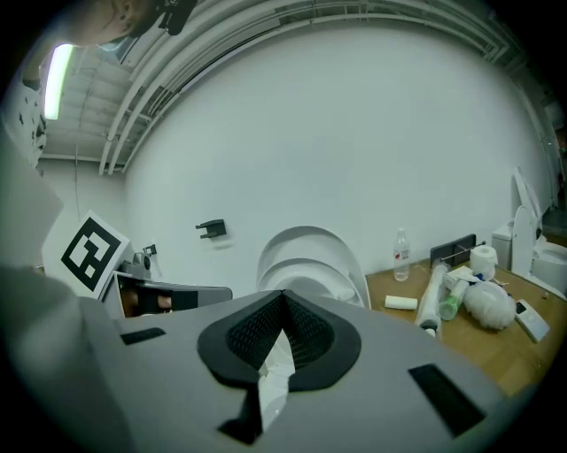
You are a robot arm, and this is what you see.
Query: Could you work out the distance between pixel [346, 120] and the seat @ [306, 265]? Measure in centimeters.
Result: 70.4
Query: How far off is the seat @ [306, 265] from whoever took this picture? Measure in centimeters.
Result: 34.4
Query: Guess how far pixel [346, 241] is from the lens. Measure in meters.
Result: 0.589
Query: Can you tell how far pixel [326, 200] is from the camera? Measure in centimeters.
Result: 60.1
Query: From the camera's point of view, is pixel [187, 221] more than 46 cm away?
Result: Yes
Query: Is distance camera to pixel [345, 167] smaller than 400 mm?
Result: No
